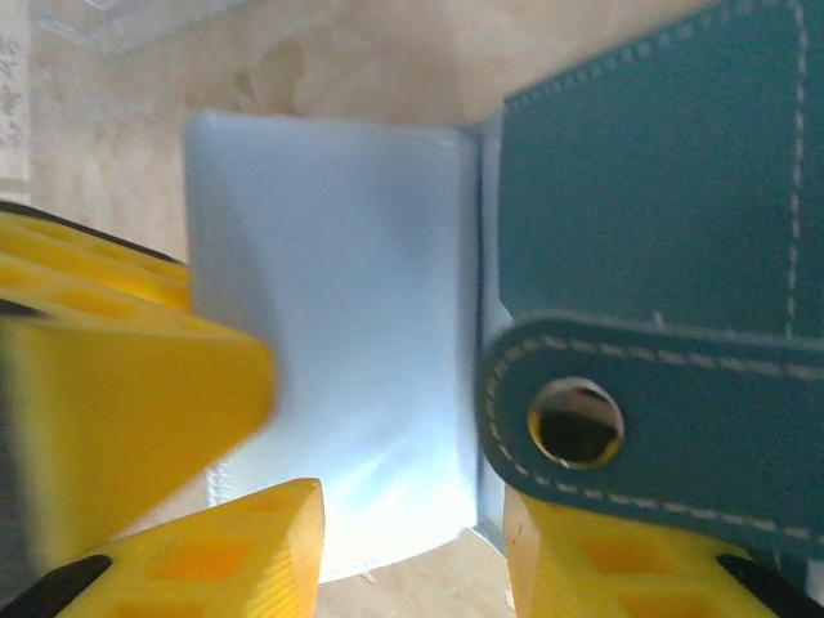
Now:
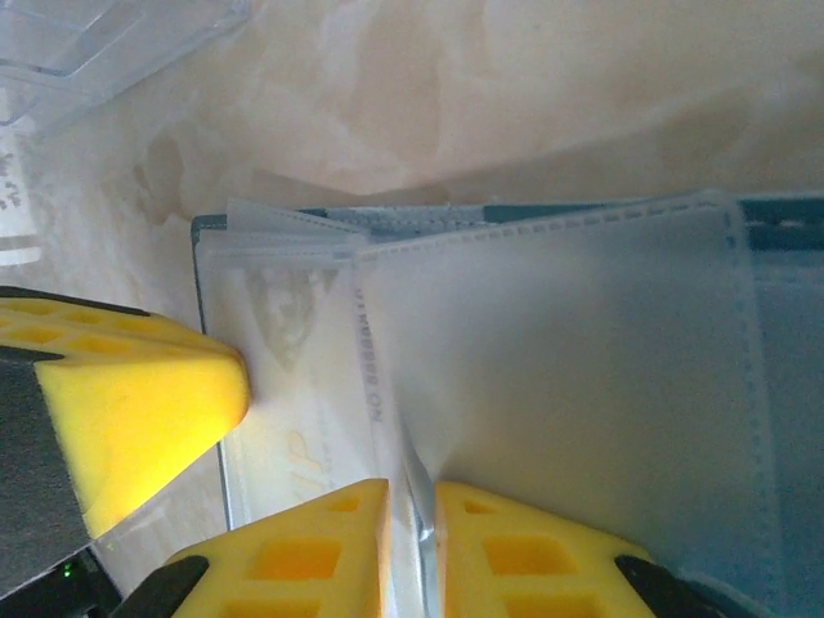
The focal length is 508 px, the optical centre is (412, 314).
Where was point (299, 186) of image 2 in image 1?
[447, 74]
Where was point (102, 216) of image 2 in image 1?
[176, 129]
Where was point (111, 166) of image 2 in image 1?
[204, 77]
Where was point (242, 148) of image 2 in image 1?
[386, 45]
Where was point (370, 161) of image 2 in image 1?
[533, 46]
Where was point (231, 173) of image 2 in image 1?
[366, 69]
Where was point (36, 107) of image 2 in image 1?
[112, 26]
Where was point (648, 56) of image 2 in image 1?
out of view
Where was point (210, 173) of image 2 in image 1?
[339, 71]
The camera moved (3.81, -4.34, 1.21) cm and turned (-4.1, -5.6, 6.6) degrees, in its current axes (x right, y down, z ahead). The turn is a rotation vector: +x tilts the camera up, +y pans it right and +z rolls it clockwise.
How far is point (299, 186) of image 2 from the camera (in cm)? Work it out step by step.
Same point in image 1: (447, 74)
Lens distortion: small
Without the rotation = (447, 74) rotated by (4.1, 5.6, -6.6) degrees = (468, 20)
Shift in x = 468 - 299 = 169 px
Pixels from centre = 468 - 412 = 56 px
Depth = (focal length * move right - pixels from centre * move ahead) / shift = (508 * 3.81 - 56 * 1.21) / 169 = (1935.48 - 67.76) / 169 = 1867.72 / 169 = 11.1 cm
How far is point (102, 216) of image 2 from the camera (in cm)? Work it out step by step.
Same point in image 1: (176, 129)
Lens distortion: small
Without the rotation = (176, 129) rotated by (4.1, 5.6, -6.6) degrees = (207, 121)
Shift in x = 207 - 102 = 105 px
Pixels from centre = 207 - 412 = -205 px
Depth = (focal length * move right - pixels from centre * move ahead) / shift = (508 * 3.81 - (-205) * 1.21) / 105 = (1935.48 - (-248.05)) / 105 = 2183.53 / 105 = 20.8 cm
